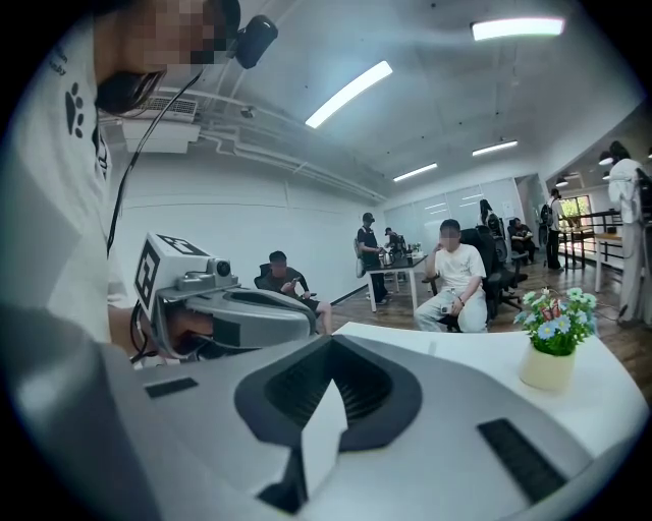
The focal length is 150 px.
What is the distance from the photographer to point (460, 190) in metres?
3.47

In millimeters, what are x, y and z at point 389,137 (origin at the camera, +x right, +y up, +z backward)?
(1441, 2990, -3067)

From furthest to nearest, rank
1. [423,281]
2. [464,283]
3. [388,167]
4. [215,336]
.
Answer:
[388,167] → [423,281] → [464,283] → [215,336]

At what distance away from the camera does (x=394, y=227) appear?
4.96 meters

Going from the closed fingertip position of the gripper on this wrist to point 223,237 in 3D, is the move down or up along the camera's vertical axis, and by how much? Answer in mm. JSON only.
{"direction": "up", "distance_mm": 365}

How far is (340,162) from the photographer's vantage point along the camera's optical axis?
3.71m

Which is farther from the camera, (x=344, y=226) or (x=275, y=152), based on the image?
(x=344, y=226)

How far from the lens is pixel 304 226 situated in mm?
3017

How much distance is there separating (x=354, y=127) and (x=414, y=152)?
2323 mm

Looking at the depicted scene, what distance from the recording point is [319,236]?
328.6 cm

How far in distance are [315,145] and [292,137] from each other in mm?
726

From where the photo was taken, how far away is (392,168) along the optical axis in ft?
14.25

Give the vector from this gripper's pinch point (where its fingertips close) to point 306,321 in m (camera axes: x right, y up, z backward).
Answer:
(-0.012, 0.005, -0.006)

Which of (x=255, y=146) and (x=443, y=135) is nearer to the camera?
(x=255, y=146)

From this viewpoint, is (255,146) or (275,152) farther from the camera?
(275,152)

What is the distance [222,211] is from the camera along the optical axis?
195.7 centimetres

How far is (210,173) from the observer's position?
1816 mm

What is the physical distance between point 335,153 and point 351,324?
398.1 centimetres

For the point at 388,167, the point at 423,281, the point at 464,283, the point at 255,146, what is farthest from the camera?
the point at 388,167

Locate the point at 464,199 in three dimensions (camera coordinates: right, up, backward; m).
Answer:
(3.845, 1.716, -3.460)

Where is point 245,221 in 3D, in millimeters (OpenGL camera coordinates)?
(-1353, 596, -2198)

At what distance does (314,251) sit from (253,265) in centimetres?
127.4

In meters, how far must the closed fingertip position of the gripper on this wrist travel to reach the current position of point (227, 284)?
0.13

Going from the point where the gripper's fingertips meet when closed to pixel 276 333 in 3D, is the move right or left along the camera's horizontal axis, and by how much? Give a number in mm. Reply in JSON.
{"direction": "left", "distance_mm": 34}

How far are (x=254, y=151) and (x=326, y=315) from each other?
8.094ft

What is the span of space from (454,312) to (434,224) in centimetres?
411.9

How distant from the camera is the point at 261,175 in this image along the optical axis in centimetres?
243.9
